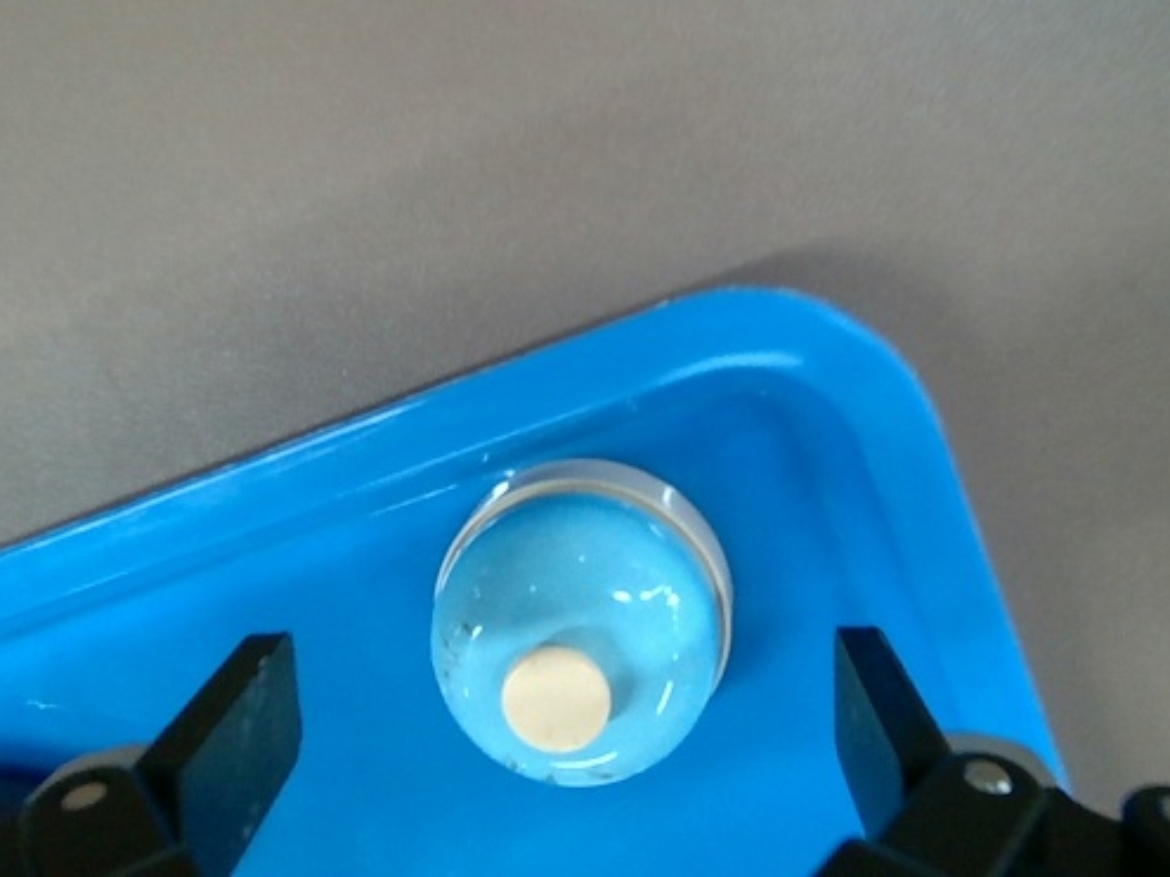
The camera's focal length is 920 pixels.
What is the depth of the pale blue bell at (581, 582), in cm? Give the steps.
Physical span ≈ 6.4 cm
Edge pixels: (581, 459), (581, 785)
Span in pixels = 785 − 459 = 326 px
Depth = focal length × physical span ÷ span in pixels = 920 × 6.4 ÷ 326 = 18.1 cm
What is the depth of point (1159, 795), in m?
0.10
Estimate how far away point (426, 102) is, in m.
0.20
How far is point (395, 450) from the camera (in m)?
0.18
